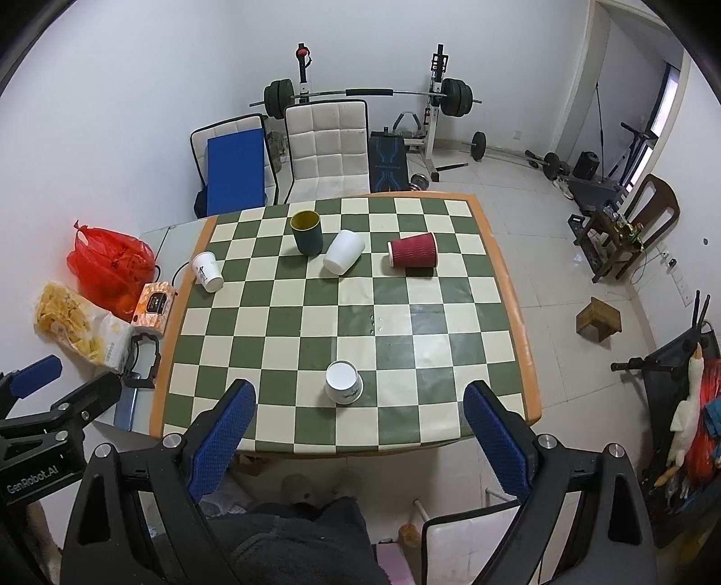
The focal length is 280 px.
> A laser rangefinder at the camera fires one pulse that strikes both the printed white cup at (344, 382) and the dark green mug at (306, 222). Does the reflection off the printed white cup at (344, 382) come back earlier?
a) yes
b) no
a
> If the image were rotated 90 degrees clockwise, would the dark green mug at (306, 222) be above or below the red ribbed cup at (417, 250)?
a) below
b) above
b
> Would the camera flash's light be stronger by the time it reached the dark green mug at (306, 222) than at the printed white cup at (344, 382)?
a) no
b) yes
a
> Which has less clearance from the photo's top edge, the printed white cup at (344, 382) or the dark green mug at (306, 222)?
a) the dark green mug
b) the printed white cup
a
